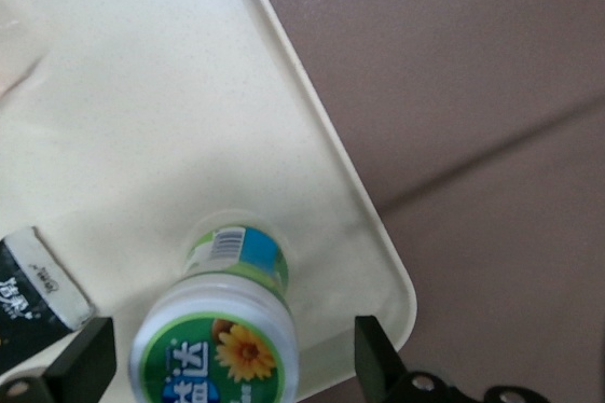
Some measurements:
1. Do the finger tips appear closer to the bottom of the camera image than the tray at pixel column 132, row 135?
yes
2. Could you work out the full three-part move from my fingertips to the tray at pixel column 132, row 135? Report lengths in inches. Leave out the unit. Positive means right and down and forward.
-2.1, -2.7, 2.0
